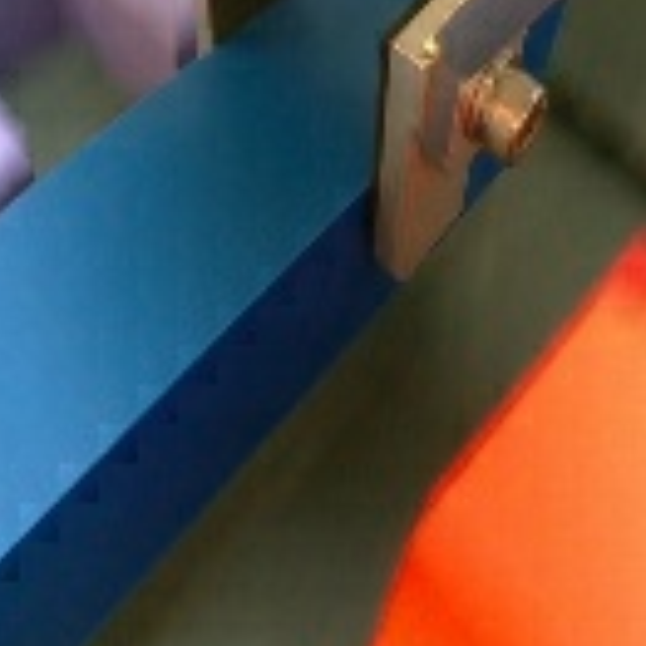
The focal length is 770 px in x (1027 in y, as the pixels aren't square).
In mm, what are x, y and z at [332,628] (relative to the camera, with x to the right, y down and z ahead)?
(2, 47, 160)

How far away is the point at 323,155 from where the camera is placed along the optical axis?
5.11 inches

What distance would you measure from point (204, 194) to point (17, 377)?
1.45 inches

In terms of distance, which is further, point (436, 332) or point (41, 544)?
point (436, 332)

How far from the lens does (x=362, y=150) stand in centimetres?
13.0

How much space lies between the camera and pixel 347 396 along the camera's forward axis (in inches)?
7.29

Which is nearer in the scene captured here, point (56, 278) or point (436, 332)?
point (56, 278)

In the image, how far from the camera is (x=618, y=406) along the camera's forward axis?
0.069 metres

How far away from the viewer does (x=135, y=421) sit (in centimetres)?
10.4

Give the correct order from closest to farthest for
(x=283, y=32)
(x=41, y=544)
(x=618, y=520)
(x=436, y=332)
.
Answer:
(x=618, y=520), (x=41, y=544), (x=283, y=32), (x=436, y=332)

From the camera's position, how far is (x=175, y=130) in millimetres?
130

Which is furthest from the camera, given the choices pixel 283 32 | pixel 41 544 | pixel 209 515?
pixel 209 515

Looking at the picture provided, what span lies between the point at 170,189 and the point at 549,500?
3.10 inches

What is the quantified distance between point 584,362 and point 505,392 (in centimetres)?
12.2

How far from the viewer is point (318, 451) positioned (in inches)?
7.01

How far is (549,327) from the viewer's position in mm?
201

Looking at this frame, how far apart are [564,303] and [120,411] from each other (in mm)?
136

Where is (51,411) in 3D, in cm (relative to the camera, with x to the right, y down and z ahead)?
(-3.7, 0.9, 10.3)

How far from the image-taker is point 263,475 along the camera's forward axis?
174 millimetres

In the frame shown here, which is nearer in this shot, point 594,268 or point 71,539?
point 71,539

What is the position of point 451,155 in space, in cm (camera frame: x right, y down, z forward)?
(1.9, -1.9, 11.8)

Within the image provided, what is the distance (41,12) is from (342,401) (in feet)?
0.410

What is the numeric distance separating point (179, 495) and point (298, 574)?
0.157ft
